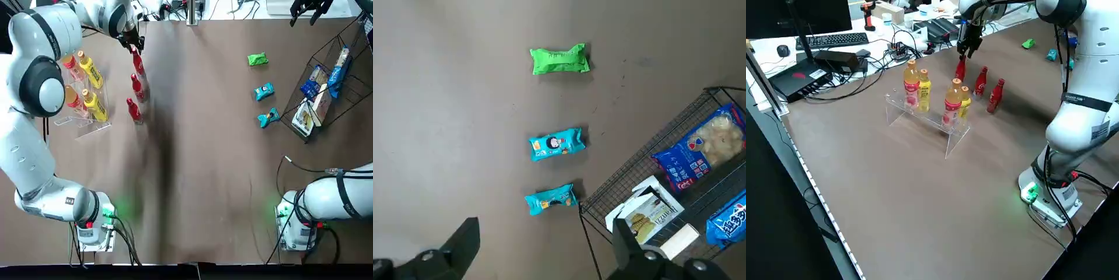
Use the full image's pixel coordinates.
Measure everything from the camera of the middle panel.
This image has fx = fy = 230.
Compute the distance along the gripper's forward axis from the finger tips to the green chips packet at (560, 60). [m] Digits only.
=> 0.334
